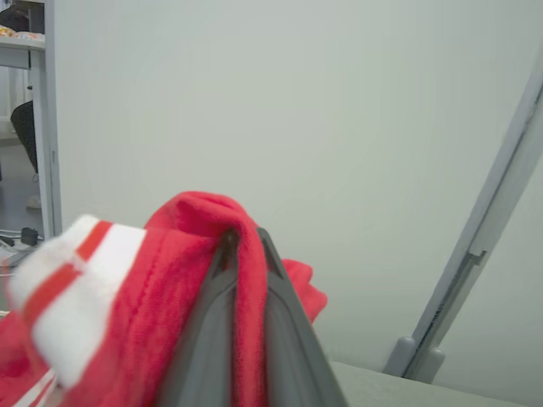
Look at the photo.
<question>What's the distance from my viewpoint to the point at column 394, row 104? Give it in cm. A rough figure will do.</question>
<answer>approximately 55 centimetres</answer>
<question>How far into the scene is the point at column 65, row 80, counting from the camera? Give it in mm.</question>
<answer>approximately 588 millimetres</answer>
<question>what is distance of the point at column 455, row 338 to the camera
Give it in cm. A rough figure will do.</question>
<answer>approximately 65 centimetres</answer>
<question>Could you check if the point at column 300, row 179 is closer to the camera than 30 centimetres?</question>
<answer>nope</answer>
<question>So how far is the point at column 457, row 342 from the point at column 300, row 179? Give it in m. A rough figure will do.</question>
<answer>approximately 0.54 metres</answer>
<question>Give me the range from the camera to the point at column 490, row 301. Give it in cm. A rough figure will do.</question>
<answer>approximately 62 centimetres</answer>
